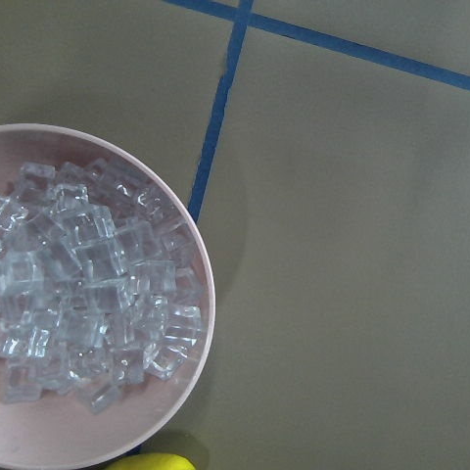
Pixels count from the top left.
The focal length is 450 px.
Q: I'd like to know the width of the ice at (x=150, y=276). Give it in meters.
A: 0.021 meters
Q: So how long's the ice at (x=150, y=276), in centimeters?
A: 3.0 centimeters
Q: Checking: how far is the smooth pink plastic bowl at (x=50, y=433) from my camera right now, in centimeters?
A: 29.5 centimeters
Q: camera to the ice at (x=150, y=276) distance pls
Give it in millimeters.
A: 296 millimeters
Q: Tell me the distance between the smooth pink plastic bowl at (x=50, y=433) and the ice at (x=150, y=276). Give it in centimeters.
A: 12.2 centimeters
